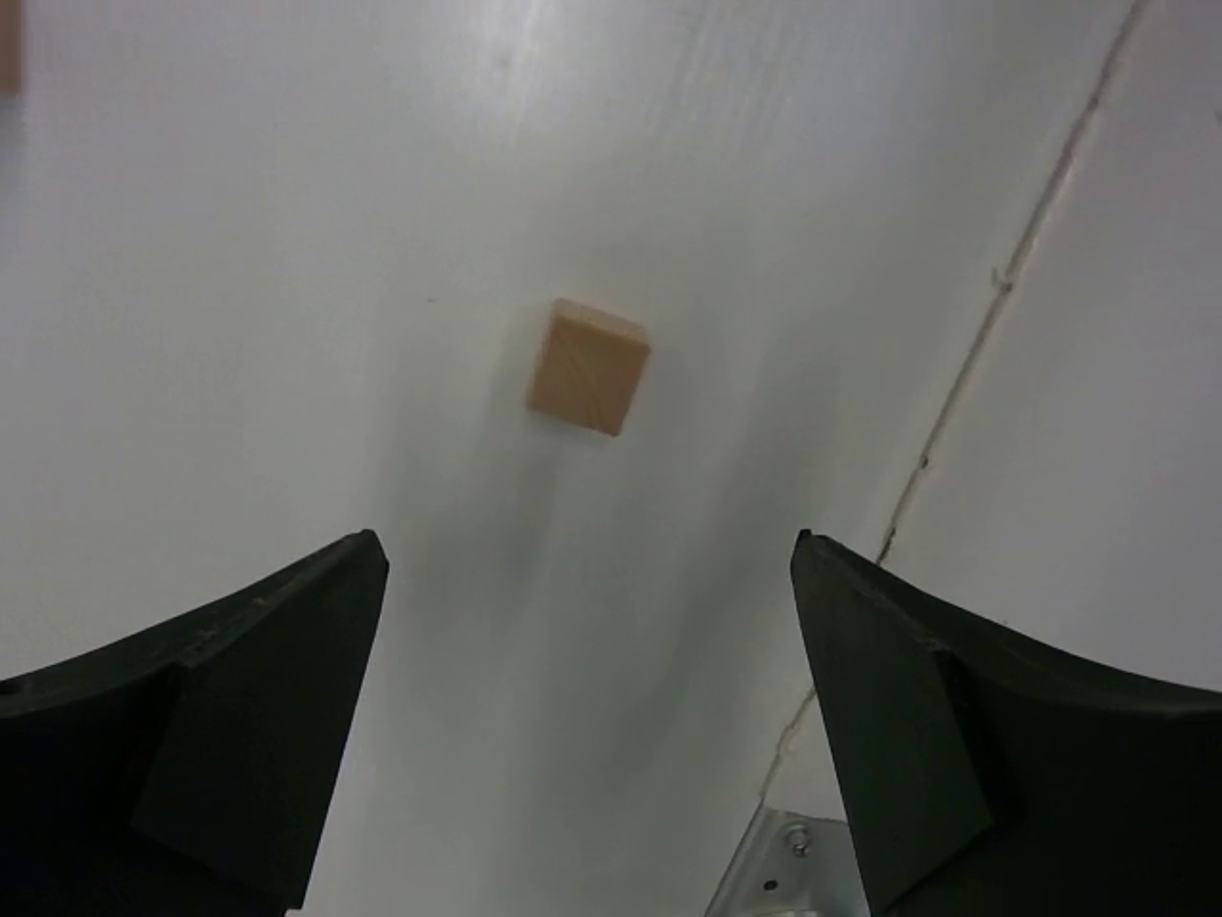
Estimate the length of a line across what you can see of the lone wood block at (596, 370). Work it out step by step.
Physical span ≈ 3.0 cm
Endpoints: (539, 351), (638, 384)
Apparent span = √((638 - 539)² + (384 - 351)²) = 104 px
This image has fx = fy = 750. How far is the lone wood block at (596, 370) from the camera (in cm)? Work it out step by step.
Depth = focal length · physical span / apparent span = 750 · 3.0 / 104 = 21.6 cm
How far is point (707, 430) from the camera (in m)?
0.254
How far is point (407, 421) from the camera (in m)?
0.247
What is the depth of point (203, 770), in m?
0.086
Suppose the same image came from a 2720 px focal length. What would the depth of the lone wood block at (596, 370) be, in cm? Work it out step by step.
Depth = focal length · physical span / apparent span = 2720 · 3.0 / 104 = 78.5 cm
